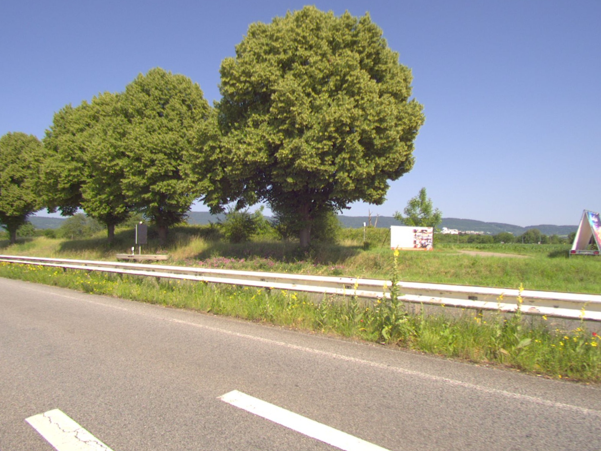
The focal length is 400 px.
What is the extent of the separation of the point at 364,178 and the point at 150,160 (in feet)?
59.6

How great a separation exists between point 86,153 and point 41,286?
93.4 feet

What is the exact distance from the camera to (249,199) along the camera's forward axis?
24829mm

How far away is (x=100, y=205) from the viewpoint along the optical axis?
3487 centimetres

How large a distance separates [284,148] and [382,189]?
222 inches

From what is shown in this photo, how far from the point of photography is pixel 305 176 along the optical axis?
2487 centimetres

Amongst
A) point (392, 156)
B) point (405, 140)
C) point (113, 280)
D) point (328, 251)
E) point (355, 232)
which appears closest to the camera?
point (113, 280)

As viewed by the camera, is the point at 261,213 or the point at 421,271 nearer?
the point at 421,271

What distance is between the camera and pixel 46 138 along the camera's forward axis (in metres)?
39.2

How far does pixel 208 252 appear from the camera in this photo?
31.7 meters

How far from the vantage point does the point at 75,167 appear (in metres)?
35.5

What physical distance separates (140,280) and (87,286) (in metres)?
1.41

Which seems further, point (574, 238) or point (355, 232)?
point (355, 232)

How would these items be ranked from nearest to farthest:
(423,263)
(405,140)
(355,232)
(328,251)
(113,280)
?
(113,280) → (423,263) → (405,140) → (328,251) → (355,232)

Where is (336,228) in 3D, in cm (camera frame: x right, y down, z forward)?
(357, 34, 4045)

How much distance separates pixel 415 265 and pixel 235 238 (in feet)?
76.0

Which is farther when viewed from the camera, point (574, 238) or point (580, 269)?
point (574, 238)

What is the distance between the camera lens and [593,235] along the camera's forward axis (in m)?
23.1

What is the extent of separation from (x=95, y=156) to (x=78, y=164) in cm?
617

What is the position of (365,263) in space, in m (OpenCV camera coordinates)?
(3.74, 2.17, 23.27)

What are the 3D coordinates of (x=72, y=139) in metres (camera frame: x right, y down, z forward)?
(-21.60, -7.91, 36.33)

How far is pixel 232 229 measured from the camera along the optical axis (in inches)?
1566

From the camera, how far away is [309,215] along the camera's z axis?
2571 centimetres
